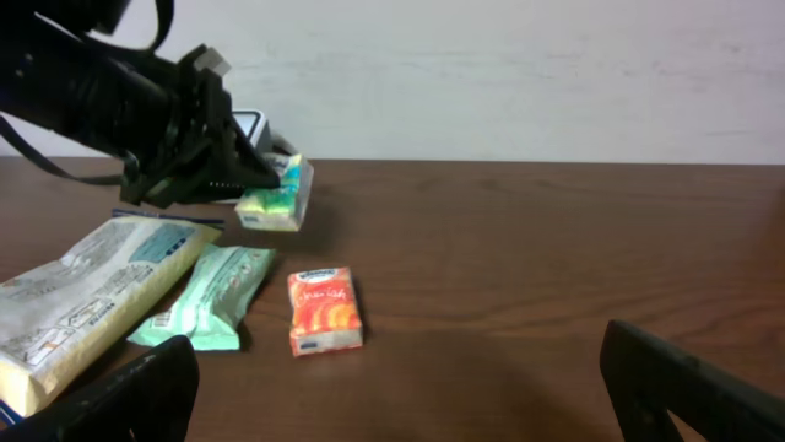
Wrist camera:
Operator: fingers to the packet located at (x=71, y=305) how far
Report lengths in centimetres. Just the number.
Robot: 31.5
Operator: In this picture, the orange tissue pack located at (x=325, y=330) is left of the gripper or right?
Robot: left
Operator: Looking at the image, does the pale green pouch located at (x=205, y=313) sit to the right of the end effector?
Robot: No.
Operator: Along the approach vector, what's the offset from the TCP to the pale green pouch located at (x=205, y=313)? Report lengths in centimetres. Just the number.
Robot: 16.3
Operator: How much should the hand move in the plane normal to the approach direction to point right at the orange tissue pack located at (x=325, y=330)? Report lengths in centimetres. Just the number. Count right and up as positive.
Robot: -4.7, -12.2
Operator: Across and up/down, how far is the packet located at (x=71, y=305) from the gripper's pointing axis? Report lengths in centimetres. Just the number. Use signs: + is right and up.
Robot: -24.0, -11.1
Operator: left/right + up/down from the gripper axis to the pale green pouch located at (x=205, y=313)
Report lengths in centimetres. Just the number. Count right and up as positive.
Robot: -13.6, -11.3
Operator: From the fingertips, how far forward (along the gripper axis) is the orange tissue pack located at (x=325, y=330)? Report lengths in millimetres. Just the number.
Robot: 156
